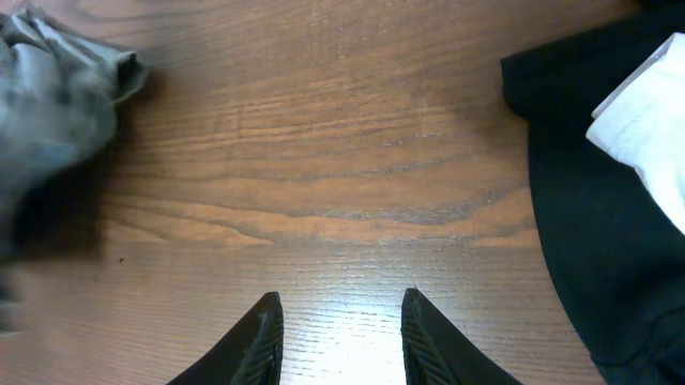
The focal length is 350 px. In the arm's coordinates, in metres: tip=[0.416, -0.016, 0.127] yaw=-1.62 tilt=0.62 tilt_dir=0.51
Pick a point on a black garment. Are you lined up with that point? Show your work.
Black garment: at (612, 241)
Spot straight below the gripper: (415, 263)
Gap right in the picture ≈ 0.104 m
Gap up in the picture ≈ 0.017 m
Picture right, in the arm's axes = (cos(yaw), sin(yaw)) = (cos(-1.62), sin(-1.62)) = (-0.049, -0.999)
Picture up, in the arm's axes = (-sin(yaw), cos(yaw)) = (0.999, -0.049)
Move = gap right · picture right + gap up · picture up = 0.104 · (-0.049, -0.999) + 0.017 · (0.999, -0.049) = (0.012, -0.105) m
Goal = tip + move = (0.416, -0.016) + (0.012, -0.105) = (0.428, -0.121) m
Distance to move = √(0.012² + (-0.105)²) = 0.106 m
Lined up (within 0.02 m)? 0.106 ≥ 0.02, so no
